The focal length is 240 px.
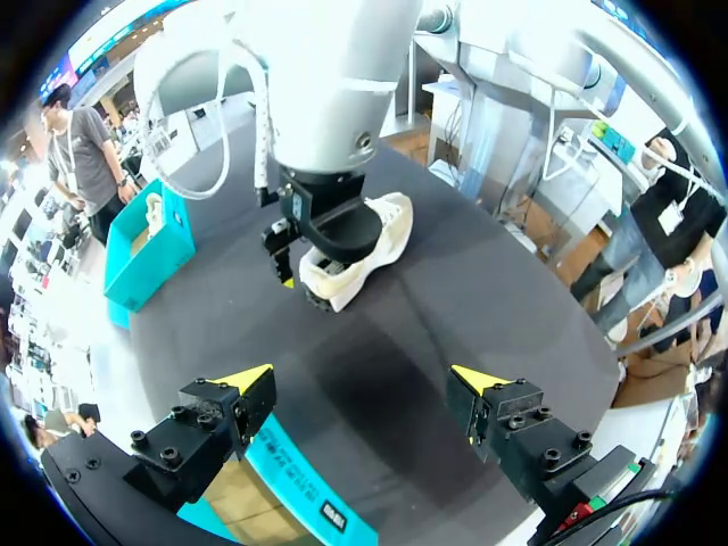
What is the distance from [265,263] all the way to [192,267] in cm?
23.3

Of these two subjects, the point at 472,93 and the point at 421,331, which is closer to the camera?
the point at 421,331

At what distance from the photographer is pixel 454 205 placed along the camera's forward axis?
540 millimetres

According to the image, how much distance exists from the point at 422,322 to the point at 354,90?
0.38 metres

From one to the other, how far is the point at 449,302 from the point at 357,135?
14.29 inches

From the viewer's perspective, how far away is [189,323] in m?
0.45

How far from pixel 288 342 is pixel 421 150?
1.95m

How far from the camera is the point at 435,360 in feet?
1.28

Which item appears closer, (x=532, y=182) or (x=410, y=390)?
(x=410, y=390)

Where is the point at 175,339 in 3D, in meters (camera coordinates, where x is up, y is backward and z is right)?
(-0.147, -0.438, -0.447)

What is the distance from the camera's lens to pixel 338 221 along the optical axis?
22.8 centimetres

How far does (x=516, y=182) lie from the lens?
0.72 metres

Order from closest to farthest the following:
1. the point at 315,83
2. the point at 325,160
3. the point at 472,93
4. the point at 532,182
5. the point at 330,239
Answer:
1. the point at 315,83
2. the point at 325,160
3. the point at 330,239
4. the point at 472,93
5. the point at 532,182

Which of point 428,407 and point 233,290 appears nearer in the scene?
point 428,407

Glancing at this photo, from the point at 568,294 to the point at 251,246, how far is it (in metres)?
0.77

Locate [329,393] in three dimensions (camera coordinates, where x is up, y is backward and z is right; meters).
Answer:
(-0.197, -0.379, -0.056)

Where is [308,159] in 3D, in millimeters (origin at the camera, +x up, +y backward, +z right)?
(86, -157, -38)

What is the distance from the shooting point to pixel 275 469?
0.23m

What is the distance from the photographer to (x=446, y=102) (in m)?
0.98

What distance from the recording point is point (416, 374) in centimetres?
38.2

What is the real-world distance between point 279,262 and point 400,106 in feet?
7.69

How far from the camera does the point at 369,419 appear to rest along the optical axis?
1.163 feet

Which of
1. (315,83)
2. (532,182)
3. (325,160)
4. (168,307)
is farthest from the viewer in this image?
(532,182)
